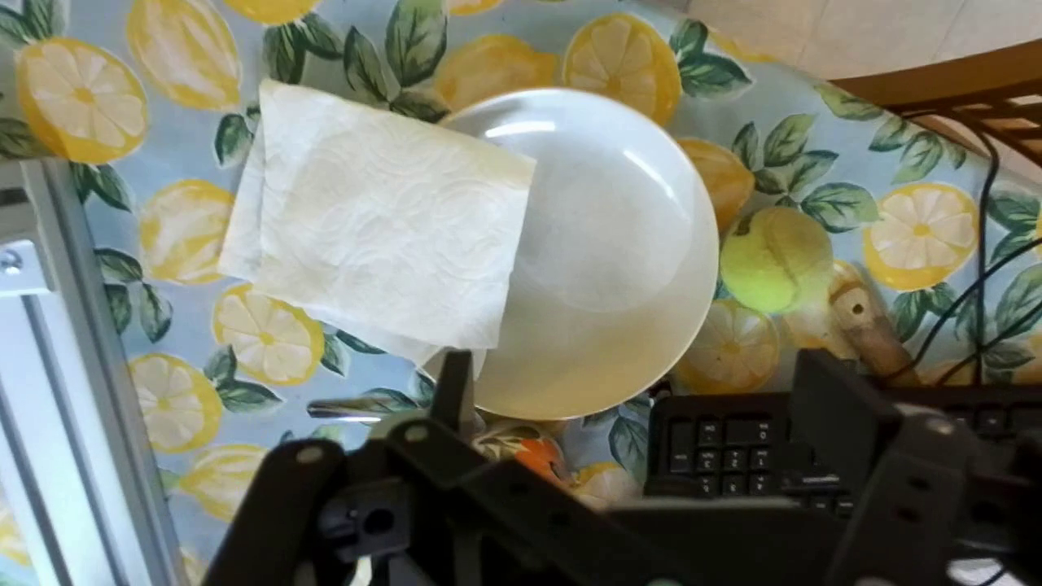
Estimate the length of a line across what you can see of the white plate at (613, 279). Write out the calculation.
Real span: about 21.0 cm
Opposite edges: (569, 89), (607, 408)
Apparent span = sqrt((607 - 569)^2 + (408 - 89)^2) = 321 px
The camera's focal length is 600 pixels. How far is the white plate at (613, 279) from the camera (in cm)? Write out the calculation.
Depth = focal length * real span / apparent span = 600 * 21.0 / 321 = 39.3 cm
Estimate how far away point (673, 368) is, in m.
0.433
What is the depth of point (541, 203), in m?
0.384
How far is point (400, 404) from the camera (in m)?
0.440
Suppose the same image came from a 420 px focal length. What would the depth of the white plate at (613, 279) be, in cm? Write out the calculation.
Depth = focal length * real span / apparent span = 420 * 21.0 / 321 = 27.5 cm
